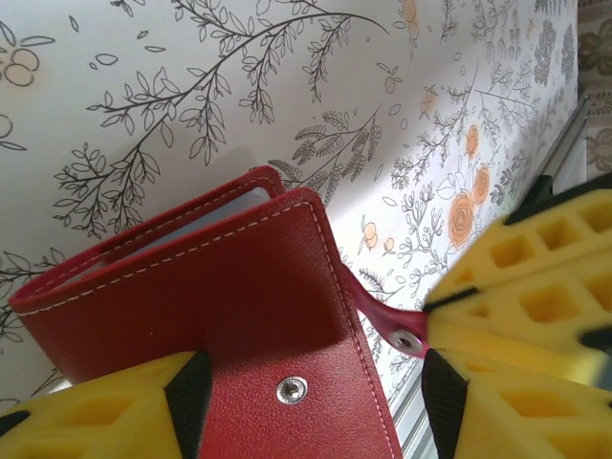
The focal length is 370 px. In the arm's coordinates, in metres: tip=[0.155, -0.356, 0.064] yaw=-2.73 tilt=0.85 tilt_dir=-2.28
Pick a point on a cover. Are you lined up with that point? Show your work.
Cover: at (258, 297)
Spot straight below the gripper: (295, 357)
Error right in the picture ~ -0.010 m
Error up in the picture ~ 0.017 m
Picture right, in the arm's axes = (cos(yaw), sin(yaw)) = (cos(-2.73), sin(-2.73)) = (-0.916, -0.400)
Picture up, in the arm's axes = (-sin(yaw), cos(yaw)) = (0.400, -0.916)
Move = error right * picture right + error up * picture up = -0.010 * (-0.916, -0.400) + 0.017 * (0.400, -0.916) = (0.016, -0.012) m
Goal = tip + move = (0.155, -0.356) + (0.016, -0.012) = (0.171, -0.368) m
Distance to move = sqrt(0.016**2 + (-0.012)**2) = 0.02000 m
Lined up (within 0.02 m)? 0.02000 >= 0.02, so no
